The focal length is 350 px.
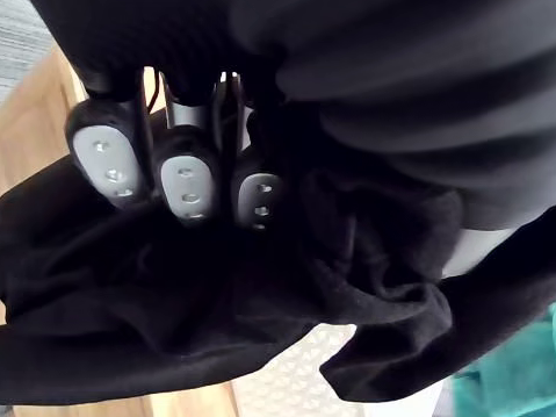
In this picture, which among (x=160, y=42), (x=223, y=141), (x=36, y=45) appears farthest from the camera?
(x=36, y=45)

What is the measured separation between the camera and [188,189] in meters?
0.092

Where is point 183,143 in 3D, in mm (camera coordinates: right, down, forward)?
(-22, -15, 85)

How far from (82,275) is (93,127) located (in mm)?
50

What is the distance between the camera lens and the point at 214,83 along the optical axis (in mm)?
82

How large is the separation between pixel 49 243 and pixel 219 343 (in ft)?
0.218

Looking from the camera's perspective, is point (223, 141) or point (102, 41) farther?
point (223, 141)

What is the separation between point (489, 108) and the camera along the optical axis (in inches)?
1.98

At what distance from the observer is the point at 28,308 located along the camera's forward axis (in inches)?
4.23

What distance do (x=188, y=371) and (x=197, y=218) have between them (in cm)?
4.5

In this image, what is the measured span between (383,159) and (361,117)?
1.1 cm

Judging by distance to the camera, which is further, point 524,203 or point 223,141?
point 223,141

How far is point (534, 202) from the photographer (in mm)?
64

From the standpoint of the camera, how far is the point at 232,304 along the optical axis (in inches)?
3.63

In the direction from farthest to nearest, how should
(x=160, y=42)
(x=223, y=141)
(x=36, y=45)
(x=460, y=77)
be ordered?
(x=36, y=45)
(x=223, y=141)
(x=160, y=42)
(x=460, y=77)

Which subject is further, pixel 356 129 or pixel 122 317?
pixel 122 317

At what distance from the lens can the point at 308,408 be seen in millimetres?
272

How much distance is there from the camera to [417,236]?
0.070 metres

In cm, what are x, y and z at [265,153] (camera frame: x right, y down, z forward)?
(-0.3, -1.3, 8.3)

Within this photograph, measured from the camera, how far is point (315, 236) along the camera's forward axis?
8.0cm

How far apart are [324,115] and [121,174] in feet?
0.191

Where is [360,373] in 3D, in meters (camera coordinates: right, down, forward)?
(0.023, 0.046, 0.096)

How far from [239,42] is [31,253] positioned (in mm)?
96
